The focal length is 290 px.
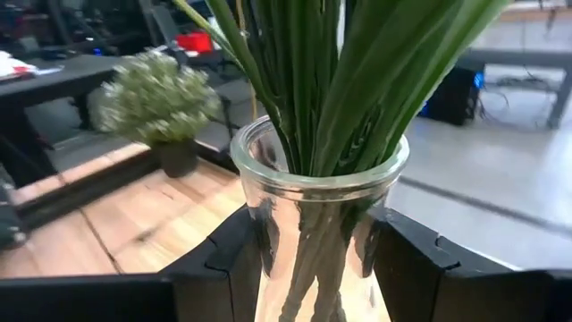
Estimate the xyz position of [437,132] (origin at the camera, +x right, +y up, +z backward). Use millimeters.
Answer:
(1283, 250, -2541)

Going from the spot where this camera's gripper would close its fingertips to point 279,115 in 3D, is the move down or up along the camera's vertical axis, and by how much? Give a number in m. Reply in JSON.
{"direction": "up", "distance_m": 0.031}

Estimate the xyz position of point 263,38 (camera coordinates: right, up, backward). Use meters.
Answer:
(-0.007, 0.029, -0.068)

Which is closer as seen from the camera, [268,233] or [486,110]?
[268,233]

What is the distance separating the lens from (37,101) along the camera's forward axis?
2.587 ft

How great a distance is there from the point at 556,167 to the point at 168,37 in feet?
11.888

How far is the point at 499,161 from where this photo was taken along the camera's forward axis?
2.086m

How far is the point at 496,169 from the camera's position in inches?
79.04

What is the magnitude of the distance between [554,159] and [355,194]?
269.5 centimetres

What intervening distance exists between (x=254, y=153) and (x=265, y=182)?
0.017 m

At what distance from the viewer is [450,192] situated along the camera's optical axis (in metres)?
1.857

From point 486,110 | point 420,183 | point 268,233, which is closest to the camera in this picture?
point 268,233

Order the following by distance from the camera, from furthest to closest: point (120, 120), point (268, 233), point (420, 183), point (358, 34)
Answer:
1. point (420, 183)
2. point (120, 120)
3. point (268, 233)
4. point (358, 34)

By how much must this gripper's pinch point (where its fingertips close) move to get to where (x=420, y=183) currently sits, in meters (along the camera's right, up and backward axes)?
(0.867, -0.135, -1.861)

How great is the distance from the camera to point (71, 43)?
1.234 m

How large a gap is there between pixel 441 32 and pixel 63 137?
12.113ft

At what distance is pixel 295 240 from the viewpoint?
80mm

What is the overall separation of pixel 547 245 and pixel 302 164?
1900 millimetres

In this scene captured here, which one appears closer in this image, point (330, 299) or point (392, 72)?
point (392, 72)

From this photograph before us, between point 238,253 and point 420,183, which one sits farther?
point 420,183

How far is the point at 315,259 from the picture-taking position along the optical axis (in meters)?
0.082

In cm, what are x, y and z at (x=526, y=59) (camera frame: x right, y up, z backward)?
(184.8, 79.9, -225.3)

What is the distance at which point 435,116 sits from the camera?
8.406 ft

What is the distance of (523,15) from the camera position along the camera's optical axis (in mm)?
2306

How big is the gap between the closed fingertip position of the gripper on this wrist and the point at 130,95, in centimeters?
44.2

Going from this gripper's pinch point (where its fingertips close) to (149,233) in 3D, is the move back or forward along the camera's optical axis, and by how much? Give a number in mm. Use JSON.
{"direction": "forward", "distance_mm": 325}

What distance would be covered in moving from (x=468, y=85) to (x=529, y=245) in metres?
1.341
